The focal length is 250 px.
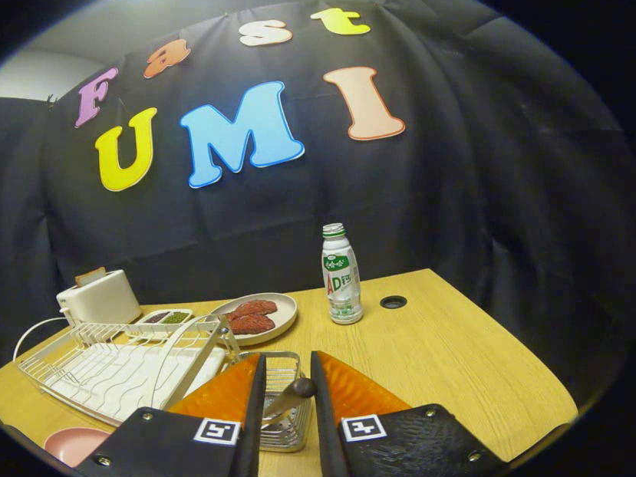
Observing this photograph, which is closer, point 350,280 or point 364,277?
point 350,280

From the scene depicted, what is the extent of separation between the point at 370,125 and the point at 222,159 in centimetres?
40.9

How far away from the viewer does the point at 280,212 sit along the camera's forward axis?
63.3 centimetres

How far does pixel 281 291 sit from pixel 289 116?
1.778 ft

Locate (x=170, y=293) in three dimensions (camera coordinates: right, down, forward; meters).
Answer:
(-0.459, 0.193, 0.674)

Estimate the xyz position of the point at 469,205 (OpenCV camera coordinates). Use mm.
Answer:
(433, -113, 621)

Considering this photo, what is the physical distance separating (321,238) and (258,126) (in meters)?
0.386

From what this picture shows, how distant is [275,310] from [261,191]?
34.3 cm

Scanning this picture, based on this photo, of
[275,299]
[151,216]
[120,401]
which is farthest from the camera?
[151,216]

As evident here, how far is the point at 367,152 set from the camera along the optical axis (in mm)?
608

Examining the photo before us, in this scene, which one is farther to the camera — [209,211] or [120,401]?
[209,211]

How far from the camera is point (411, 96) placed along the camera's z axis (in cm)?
58.3

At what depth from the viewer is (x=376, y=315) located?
434mm

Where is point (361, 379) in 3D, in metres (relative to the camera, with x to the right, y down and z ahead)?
(0.023, 0.075, 0.100)

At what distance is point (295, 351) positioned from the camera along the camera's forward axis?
1.153 ft

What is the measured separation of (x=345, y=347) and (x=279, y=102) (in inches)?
26.85

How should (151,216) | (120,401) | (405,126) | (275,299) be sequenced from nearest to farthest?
(120,401) → (275,299) → (405,126) → (151,216)

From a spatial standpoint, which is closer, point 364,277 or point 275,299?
point 275,299

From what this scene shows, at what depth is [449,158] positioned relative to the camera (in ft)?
1.985

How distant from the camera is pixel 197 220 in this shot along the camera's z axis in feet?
2.110

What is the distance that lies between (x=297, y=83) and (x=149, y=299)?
0.903m

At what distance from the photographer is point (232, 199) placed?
2.078ft

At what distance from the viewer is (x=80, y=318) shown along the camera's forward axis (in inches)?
13.87
